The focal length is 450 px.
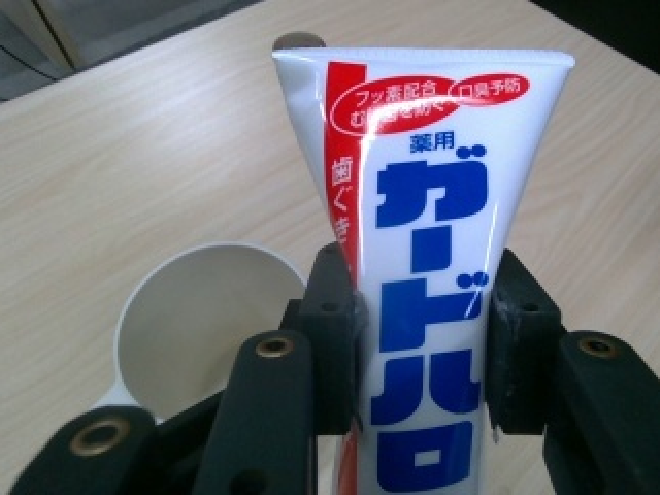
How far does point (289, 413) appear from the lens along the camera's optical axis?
0.191ft

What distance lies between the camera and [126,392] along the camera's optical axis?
0.518ft

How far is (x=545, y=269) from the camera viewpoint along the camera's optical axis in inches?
11.60

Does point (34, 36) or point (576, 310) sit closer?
point (576, 310)

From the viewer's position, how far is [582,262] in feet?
0.975

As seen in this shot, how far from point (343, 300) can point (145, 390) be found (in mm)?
128

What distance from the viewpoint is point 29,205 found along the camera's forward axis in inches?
12.85

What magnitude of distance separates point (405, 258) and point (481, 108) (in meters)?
0.030

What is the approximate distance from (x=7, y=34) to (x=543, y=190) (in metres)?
1.675

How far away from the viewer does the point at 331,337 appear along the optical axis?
3.01 inches

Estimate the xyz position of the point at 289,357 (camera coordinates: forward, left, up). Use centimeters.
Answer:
(6.9, 0.6, -1.7)

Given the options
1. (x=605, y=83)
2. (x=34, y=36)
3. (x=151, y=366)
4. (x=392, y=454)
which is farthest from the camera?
(x=34, y=36)

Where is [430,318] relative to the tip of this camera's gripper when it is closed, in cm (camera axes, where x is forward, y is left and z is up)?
(-2.8, 0.1, -0.6)

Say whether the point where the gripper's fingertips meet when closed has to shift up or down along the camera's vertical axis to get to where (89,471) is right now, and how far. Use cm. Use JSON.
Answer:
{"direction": "down", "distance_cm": 1.8}

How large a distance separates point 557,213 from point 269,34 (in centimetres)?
31.0

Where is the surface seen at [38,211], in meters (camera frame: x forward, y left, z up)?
(0.324, 0.199, 0.025)

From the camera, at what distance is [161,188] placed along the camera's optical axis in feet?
1.094

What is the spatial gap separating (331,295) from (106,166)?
31.9 cm

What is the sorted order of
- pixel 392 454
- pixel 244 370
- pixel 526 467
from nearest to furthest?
pixel 244 370 → pixel 392 454 → pixel 526 467

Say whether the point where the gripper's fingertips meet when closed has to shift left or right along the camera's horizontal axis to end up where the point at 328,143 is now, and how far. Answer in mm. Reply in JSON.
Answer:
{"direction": "left", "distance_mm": 20}

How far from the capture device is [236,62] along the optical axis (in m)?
0.409

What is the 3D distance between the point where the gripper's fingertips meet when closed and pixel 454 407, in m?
0.036

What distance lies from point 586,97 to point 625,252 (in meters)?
0.167

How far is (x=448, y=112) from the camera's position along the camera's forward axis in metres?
0.076

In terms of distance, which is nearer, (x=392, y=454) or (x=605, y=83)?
(x=392, y=454)

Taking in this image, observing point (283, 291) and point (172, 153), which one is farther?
point (172, 153)

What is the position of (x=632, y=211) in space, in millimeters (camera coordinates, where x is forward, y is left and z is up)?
(320, -230, 28)
